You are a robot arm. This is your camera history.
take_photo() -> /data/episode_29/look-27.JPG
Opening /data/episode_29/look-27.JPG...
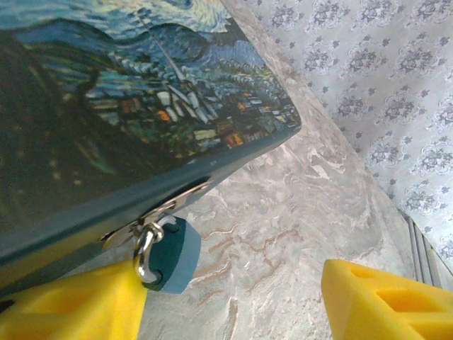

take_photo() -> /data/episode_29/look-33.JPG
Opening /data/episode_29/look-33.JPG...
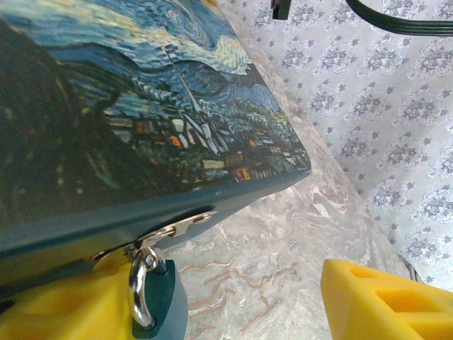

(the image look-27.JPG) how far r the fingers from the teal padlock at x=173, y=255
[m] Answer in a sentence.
The teal padlock at x=173, y=255 is located 0.021 meters from the end effector's fingertips.
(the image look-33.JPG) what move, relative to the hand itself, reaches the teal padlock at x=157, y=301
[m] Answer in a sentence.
I can touch the teal padlock at x=157, y=301 with my fingertips by moving 0.023 meters to the left, 0.001 meters down and 0.010 meters back.
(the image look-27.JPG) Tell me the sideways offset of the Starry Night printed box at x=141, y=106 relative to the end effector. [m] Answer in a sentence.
For the fingers to line up with the Starry Night printed box at x=141, y=106, the hand should shift 0.018 meters to the left.
